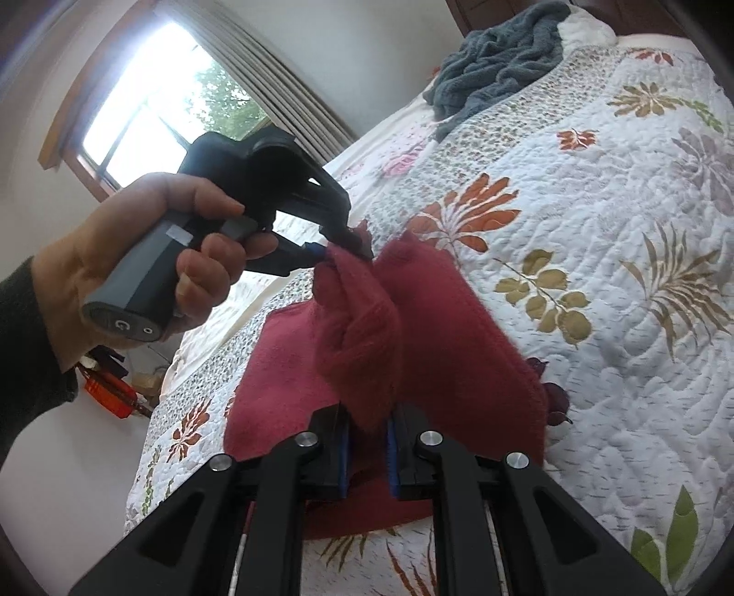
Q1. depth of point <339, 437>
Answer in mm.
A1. Its depth is about 81 millimeters.

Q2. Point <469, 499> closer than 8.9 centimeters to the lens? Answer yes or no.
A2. yes

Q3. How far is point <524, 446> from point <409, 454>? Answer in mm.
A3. Around 70 millimeters.

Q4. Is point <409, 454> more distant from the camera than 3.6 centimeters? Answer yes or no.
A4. yes

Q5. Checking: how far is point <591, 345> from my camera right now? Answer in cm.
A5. Close to 11.5 centimeters.

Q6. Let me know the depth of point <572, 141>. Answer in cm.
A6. Looks like 20.2 centimeters.

